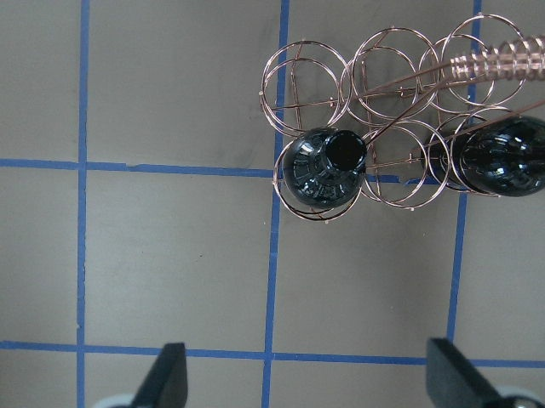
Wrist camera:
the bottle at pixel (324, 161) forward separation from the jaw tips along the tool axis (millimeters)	92
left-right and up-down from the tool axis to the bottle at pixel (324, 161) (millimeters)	19 right and 77 up
